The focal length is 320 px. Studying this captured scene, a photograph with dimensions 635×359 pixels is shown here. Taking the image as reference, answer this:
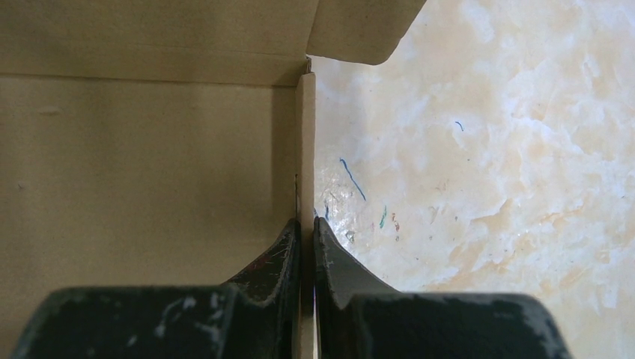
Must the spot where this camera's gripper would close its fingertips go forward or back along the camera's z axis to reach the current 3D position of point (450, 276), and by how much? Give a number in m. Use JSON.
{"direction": "forward", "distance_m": 0.027}

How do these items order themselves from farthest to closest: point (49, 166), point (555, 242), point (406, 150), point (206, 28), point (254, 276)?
point (555, 242)
point (406, 150)
point (49, 166)
point (206, 28)
point (254, 276)

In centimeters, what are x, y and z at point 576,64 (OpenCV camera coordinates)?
(15.2, -6.9, 18.8)

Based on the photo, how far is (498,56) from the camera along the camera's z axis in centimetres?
17.6

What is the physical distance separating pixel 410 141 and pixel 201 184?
0.10 metres

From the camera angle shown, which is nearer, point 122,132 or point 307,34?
point 307,34

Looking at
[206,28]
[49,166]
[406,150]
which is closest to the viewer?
[206,28]

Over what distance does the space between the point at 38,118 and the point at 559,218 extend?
0.27 m

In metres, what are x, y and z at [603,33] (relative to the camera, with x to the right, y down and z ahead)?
(0.170, -0.089, 0.191)

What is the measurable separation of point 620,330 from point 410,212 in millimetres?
169

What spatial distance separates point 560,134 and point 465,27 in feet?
0.28

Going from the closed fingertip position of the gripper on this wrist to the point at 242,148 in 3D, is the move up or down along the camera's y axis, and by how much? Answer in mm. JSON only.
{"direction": "up", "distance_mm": 36}

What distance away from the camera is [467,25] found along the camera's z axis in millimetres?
171

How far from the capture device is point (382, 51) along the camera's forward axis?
125mm

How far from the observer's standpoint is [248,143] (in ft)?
0.48

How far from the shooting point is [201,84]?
0.14m

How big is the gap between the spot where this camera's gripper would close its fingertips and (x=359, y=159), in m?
0.04

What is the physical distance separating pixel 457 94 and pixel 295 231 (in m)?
0.12

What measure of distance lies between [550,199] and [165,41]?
21.3 cm

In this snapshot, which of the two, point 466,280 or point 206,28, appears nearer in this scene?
point 206,28

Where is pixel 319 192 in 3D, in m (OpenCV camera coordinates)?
(0.001, 0.005, 0.158)

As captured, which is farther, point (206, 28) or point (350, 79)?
point (350, 79)

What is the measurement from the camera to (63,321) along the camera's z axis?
0.03 metres

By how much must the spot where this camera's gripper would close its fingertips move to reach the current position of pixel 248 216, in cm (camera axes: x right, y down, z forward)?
(-2.8, -0.4, 0.0)

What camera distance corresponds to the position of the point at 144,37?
0.354ft

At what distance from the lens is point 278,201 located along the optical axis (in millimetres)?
152

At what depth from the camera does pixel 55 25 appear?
10.1 cm
